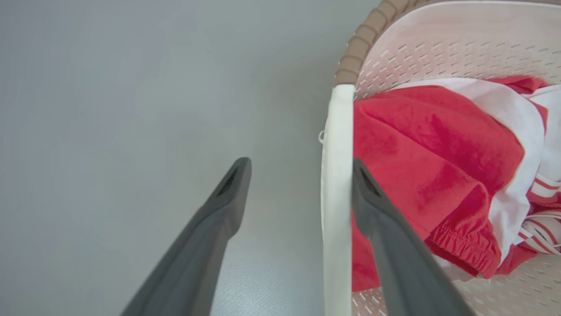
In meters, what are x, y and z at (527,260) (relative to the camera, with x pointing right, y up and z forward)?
(0.226, -0.095, 0.198)

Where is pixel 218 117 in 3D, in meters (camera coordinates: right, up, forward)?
(-0.058, 0.038, 0.226)

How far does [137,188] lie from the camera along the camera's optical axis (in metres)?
0.225

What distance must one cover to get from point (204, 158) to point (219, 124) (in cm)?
3.4

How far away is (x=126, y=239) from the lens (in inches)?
8.86

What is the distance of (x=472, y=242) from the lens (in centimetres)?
14.3

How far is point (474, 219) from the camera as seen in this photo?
13.6 centimetres

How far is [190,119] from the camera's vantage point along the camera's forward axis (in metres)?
0.225

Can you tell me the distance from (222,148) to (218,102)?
0.143ft

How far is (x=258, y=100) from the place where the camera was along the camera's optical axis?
0.223m

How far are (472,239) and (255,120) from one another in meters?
0.188

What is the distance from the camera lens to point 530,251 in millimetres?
188

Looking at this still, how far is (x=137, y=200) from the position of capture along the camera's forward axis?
0.226 meters

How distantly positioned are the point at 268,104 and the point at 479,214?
0.584ft

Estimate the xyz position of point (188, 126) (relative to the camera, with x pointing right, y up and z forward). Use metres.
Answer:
(-0.086, 0.030, 0.225)

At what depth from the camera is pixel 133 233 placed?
0.225m
